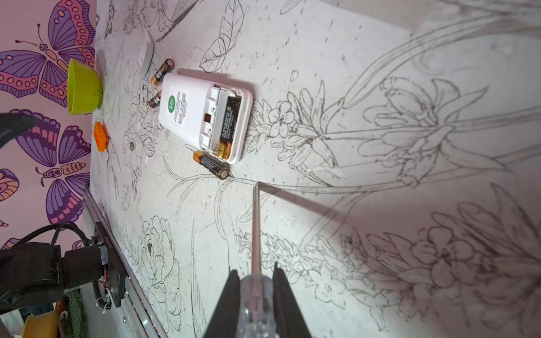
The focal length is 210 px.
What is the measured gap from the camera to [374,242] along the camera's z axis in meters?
0.106

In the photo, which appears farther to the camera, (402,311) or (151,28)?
(151,28)

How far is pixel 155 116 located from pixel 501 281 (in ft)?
1.021

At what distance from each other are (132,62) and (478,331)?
1.433 feet

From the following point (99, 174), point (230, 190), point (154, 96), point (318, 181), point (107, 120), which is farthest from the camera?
point (99, 174)

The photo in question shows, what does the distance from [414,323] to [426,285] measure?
0.057 ft

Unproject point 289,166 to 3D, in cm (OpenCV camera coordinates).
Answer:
(1.1, -0.2, 13.6)

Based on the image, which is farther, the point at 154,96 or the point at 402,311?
the point at 154,96

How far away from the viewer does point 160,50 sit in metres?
0.251

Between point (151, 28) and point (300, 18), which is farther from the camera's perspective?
point (151, 28)

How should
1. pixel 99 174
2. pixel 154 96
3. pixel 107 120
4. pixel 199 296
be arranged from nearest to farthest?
pixel 199 296 → pixel 154 96 → pixel 107 120 → pixel 99 174

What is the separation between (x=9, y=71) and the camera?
0.431 meters

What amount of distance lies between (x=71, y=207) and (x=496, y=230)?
0.845 m

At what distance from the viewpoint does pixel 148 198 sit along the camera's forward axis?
0.931ft

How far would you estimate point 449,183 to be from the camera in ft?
0.292

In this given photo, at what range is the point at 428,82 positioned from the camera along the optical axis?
91 mm

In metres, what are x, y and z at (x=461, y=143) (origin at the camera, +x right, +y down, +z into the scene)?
(0.073, -0.010, 0.086)

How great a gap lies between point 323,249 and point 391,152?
6.0cm

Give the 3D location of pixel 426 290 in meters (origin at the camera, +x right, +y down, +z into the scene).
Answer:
(0.065, 0.048, 0.095)

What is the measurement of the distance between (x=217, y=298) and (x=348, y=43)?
8.10 inches

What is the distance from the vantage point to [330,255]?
12.0 cm

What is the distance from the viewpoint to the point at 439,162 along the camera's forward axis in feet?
0.296

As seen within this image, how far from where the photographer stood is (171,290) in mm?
244
